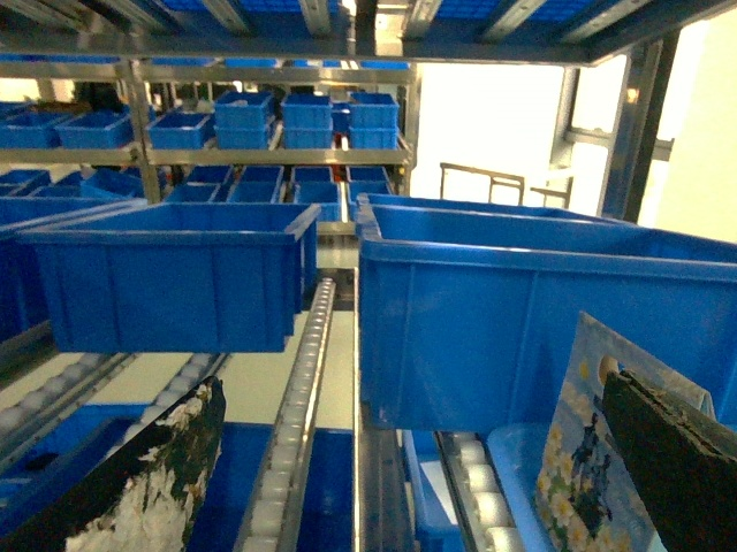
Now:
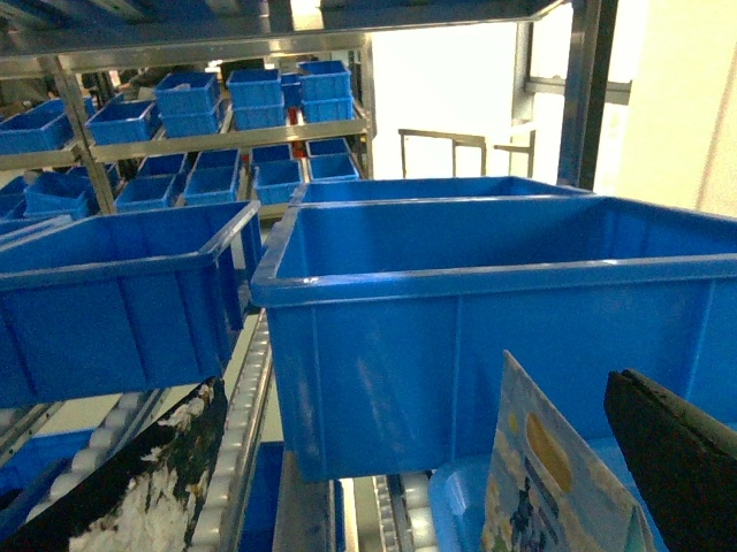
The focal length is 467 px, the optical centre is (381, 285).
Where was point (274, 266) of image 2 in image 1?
[376, 233]
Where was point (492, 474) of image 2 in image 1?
[556, 421]
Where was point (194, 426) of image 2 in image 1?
on the gripper
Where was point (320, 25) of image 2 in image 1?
[400, 53]
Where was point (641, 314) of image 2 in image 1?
[690, 311]
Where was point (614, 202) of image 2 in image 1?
[659, 234]
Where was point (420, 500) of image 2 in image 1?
[475, 459]
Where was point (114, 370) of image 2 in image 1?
[190, 330]
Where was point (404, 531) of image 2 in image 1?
[460, 483]
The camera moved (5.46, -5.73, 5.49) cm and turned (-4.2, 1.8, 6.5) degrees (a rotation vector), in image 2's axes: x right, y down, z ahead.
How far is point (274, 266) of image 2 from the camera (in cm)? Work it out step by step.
In image 1: (376, 233)
Lens distortion: small
Without the rotation = (376, 233) rotated by (4.2, -1.8, -6.5) degrees = (353, 200)
Shift in x = 353 - 274 = 79 px
Pixels from centre = 353 - 381 = -28 px
Depth = (focal length * move right - pixels from centre * move ahead) / shift = (467 * 5.46 - (-28) * 5.49) / 79 = (2549.82 - (-153.72)) / 79 = 2703.54 / 79 = 34.2 cm
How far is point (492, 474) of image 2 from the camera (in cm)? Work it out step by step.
In image 1: (556, 421)
Lens distortion: small
Without the rotation = (556, 421) rotated by (4.2, -1.8, -6.5) degrees = (549, 364)
Shift in y = 364 - 474 = -110 px
Pixels from centre = 364 - 285 = 79 px
Depth = (focal length * move down - pixels from centre * move ahead) / shift = (467 * (-5.73) - 79 * 5.49) / (-110) = (-2675.91 - 433.71) / (-110) = -3109.62 / (-110) = 28.3 cm
